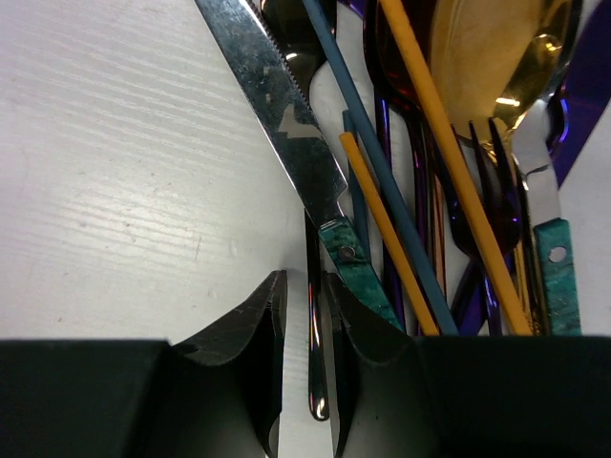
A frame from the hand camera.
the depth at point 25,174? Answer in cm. 13.5 cm
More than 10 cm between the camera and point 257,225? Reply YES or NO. YES
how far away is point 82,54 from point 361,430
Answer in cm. 13.5 cm
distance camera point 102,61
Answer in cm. 12.2 cm
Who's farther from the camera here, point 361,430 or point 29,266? point 29,266
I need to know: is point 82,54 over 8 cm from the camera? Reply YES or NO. YES
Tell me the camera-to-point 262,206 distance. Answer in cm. 14.1 cm
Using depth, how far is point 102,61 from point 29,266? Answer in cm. 8.7 cm
